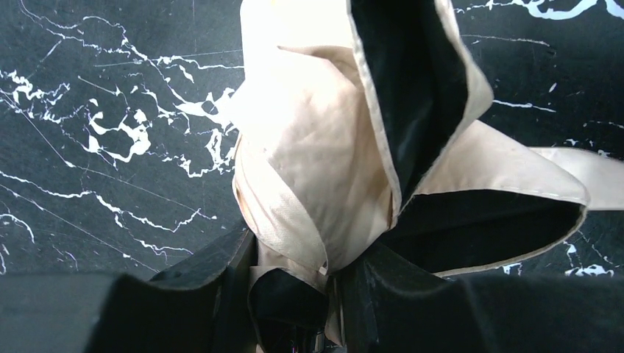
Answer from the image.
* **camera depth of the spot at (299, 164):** 8.9 cm
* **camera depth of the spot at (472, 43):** 14.6 cm
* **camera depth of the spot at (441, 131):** 9.0 cm
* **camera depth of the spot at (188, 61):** 16.9 cm
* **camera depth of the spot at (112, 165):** 17.9 cm
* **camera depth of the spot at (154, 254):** 17.7 cm
